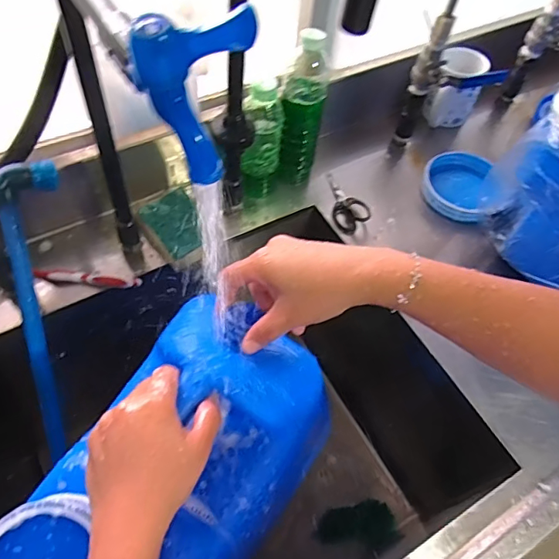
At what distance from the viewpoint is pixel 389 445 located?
86.8cm

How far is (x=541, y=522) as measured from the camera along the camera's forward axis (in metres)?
0.50

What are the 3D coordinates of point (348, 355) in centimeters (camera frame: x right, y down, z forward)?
(12.9, 14.2, 91.5)

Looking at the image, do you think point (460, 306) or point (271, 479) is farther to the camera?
point (271, 479)

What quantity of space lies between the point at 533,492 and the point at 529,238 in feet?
0.97

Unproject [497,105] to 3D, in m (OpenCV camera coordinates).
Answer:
(0.397, -0.317, 0.892)

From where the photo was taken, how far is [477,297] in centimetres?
34.0

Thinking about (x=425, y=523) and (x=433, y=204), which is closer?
(x=433, y=204)

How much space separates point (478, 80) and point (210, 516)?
25.40 inches

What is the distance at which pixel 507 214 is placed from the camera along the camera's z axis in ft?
2.08

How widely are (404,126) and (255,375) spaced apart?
21.15 inches

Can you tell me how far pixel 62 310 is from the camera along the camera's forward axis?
58.9cm

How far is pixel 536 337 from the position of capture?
12.91 inches

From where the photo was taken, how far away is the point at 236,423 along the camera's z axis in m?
0.43

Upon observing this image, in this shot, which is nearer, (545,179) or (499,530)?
(499,530)

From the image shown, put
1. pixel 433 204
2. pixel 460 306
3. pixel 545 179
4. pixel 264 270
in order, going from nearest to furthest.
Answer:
pixel 460 306, pixel 264 270, pixel 545 179, pixel 433 204

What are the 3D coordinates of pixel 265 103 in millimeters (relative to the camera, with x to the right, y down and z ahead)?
(-16, -214, 596)

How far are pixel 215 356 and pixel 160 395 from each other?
0.181 ft

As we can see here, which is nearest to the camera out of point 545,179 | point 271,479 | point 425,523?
point 271,479

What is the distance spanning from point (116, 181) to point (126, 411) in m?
0.29

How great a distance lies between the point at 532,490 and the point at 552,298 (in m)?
0.30

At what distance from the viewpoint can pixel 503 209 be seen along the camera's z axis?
2.118 ft

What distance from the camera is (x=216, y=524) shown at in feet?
1.33
